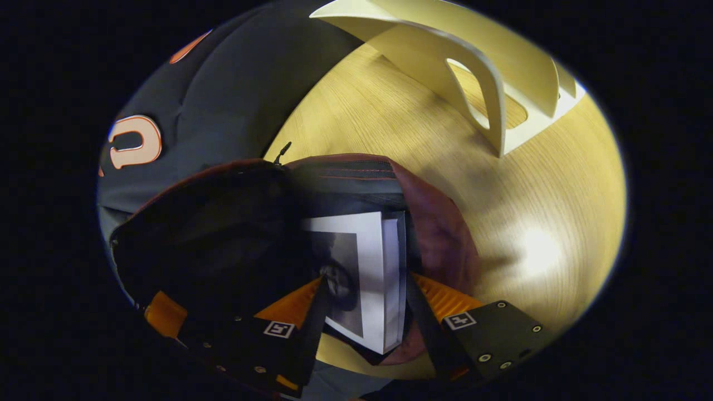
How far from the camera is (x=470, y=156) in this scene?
0.151 meters

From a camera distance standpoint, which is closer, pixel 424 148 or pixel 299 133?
pixel 424 148

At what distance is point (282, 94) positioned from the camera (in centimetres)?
34.1

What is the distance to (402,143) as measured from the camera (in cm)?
20.5

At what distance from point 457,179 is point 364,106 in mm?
195

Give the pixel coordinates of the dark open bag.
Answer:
(440, 223)

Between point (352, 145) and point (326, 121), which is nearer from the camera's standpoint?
point (352, 145)

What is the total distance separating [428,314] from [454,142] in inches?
7.16

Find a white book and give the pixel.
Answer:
[367,262]

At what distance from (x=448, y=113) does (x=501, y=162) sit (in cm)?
9.0

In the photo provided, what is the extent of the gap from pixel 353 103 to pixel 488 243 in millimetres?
304

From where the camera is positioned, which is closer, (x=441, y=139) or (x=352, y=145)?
(x=441, y=139)

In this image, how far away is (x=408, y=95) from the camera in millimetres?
197

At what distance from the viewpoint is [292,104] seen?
0.392m

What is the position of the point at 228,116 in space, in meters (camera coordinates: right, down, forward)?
(-0.327, -0.256, 0.308)

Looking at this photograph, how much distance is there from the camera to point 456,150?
162 mm

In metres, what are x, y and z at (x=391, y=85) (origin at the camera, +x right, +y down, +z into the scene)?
(0.052, -0.208, 0.213)

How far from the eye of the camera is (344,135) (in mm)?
275

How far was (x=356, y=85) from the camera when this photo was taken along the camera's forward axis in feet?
0.855
